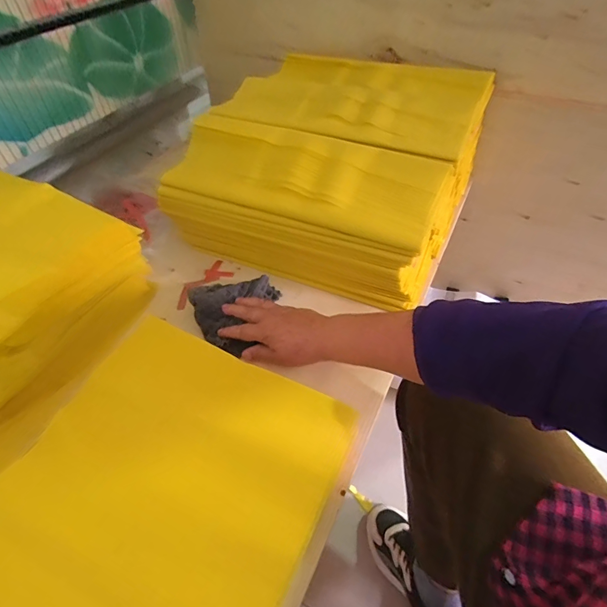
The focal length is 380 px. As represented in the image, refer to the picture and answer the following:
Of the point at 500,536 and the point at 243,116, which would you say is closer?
the point at 500,536

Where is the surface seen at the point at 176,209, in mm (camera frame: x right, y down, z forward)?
(-183, -136, 542)

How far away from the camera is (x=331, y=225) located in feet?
1.455

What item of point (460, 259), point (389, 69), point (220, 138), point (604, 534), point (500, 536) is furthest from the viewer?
point (460, 259)

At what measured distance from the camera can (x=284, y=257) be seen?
0.532 metres

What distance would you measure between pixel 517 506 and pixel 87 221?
0.574m

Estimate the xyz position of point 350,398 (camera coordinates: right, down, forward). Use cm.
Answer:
(5.6, 11.3, 44.6)

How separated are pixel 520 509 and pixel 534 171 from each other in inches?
23.72

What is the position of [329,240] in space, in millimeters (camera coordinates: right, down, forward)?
(31, -77, 460)

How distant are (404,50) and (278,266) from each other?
0.476m

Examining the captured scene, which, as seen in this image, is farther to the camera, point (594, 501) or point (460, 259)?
point (460, 259)

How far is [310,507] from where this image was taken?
32.6cm

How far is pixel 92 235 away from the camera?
1.446ft

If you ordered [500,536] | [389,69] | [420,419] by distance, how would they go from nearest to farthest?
[500,536] → [420,419] → [389,69]

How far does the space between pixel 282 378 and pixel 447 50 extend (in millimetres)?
636

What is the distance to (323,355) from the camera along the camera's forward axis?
42.1cm

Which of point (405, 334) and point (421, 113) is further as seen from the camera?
point (421, 113)

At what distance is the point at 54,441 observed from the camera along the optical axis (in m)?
0.365

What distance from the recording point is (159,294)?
1.846ft

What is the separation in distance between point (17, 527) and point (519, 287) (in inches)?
38.18

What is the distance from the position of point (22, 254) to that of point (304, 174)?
0.330m

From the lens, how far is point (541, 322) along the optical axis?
28.6 centimetres

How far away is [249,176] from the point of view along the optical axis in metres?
0.487
